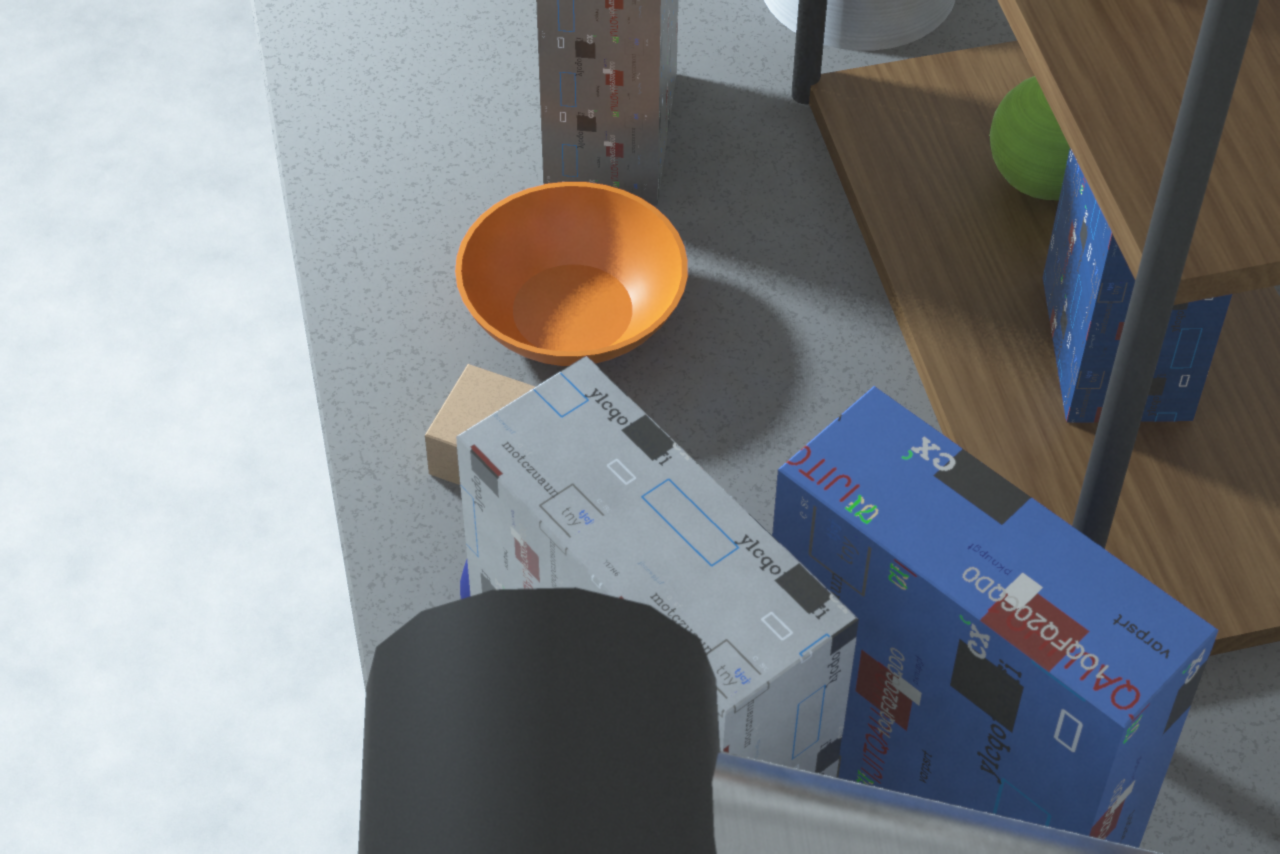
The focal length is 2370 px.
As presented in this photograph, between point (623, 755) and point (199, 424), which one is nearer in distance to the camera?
point (623, 755)

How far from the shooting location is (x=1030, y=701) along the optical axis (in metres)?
0.864

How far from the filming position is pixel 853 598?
35.99 inches

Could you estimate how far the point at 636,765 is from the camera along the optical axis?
2.113 ft

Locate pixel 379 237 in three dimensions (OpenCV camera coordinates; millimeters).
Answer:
(-137, -100, 1251)

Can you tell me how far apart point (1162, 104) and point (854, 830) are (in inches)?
14.11

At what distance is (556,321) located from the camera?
1.211m

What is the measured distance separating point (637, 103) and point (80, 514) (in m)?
0.928

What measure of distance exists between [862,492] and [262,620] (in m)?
1.100

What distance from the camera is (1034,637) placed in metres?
0.851

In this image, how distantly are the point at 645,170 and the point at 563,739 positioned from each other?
64.2 centimetres

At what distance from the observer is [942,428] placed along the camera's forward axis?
117.2 centimetres

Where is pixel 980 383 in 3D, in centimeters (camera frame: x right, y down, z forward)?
(16.9, -2.2, 117.4)

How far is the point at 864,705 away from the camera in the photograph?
0.960 meters

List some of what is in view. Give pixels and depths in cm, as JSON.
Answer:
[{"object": "box", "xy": [987, 632], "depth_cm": 85.7}]

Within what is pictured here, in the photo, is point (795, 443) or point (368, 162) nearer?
point (795, 443)

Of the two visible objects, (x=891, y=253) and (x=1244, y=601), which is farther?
(x=891, y=253)

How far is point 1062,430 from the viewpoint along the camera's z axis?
1157 millimetres
